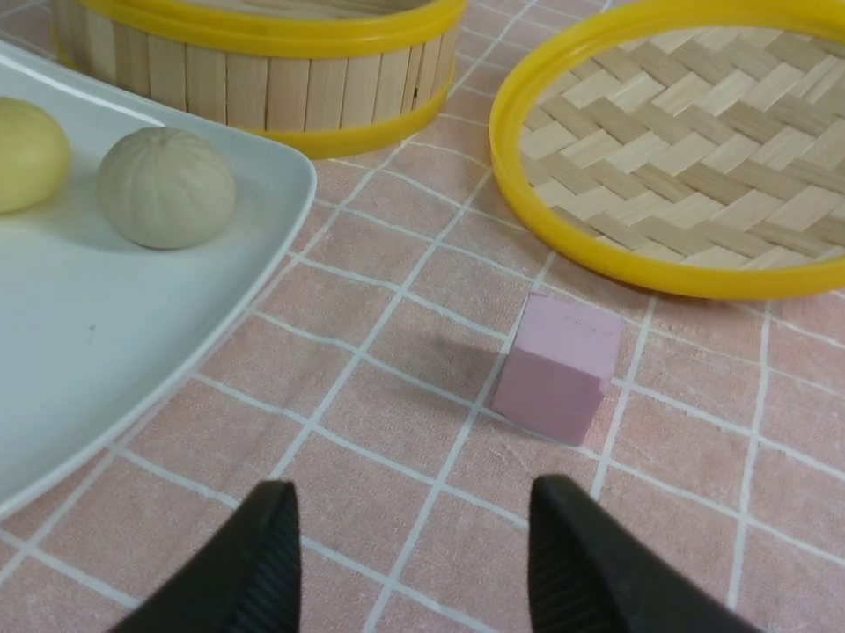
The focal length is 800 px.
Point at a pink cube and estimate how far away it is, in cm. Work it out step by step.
Location: (561, 361)
Opposite edges: (536, 431), (582, 305)
Size in pixels = √((582 - 536)² + (431 - 305)²) = 134 px
Actual size ≈ 4.8 cm
Depth = focal length × actual size / size in pixels = 800 × 4.8 / 134 = 28.7 cm
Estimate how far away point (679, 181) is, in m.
0.400
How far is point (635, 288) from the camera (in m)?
0.357
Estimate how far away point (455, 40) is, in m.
0.429
